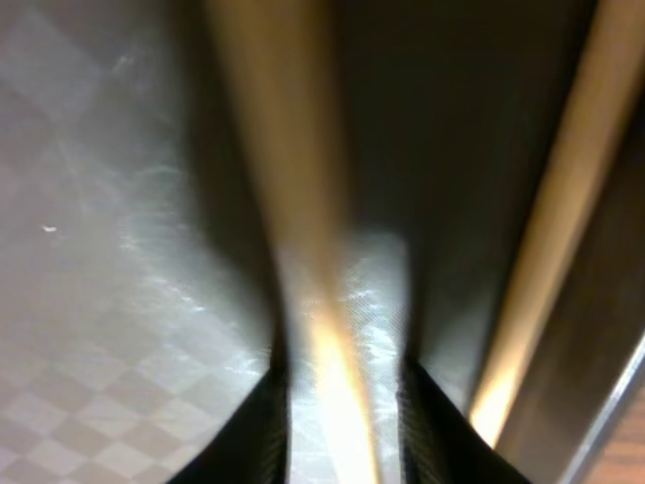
The range from the camera to pixel (543, 237) is 7.3 cm.
The camera sees pixel (526, 281) at a depth of 7.9 cm.
The distance between the camera and pixel (578, 336) comes out to 8.2 cm.
The range from the camera to pixel (167, 105) is 6.7 cm.
The scene depth at pixel (171, 356) is 9.5 cm.
